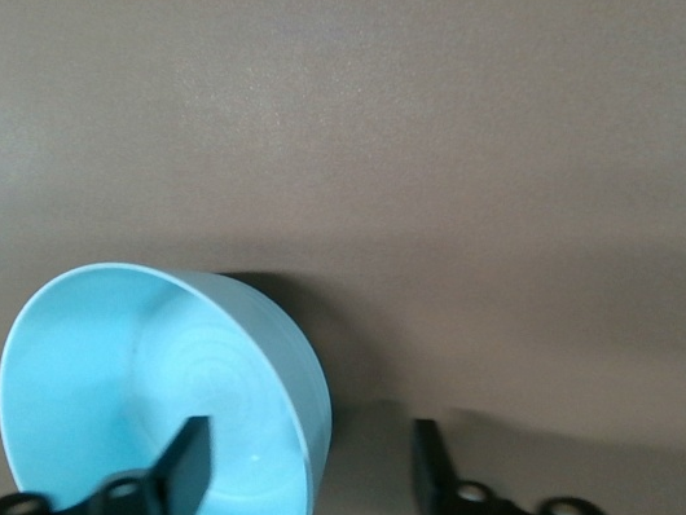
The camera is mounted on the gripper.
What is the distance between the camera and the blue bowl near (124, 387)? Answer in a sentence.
The blue bowl near (124, 387) has a depth from the camera of 8.2 inches.

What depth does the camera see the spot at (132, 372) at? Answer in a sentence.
From the lens, the spot at (132, 372) is about 8.2 inches away.

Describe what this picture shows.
Two black gripper fingers are at the bottom of the view, one of them overlapping the opening of a light blue cup-like container on a plain greyish-brown surface.

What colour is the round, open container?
light blue

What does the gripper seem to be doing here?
reaching for a cup-like container

